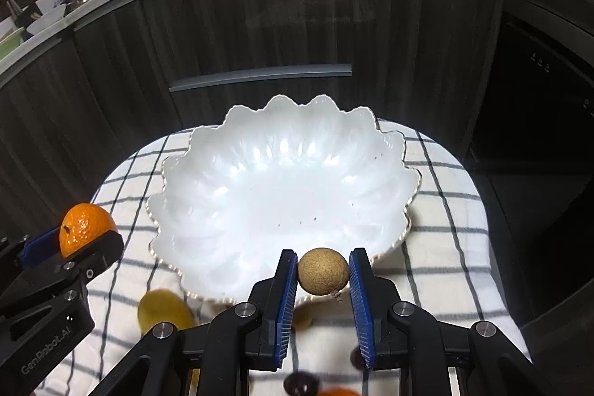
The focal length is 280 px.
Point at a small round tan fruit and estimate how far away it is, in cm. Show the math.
Location: (322, 267)
Edges: (323, 247), (323, 295)
Size in the image = 295 - 247 = 48 px
Real size ≈ 2.1 cm
Depth = focal length · real size / size in the image = 280 · 2.1 / 48 = 12.2 cm
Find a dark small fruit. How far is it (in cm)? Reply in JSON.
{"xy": [301, 385], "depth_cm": 17.5}
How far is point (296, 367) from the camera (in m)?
0.20
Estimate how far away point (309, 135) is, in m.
0.37
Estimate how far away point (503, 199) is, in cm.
63.0
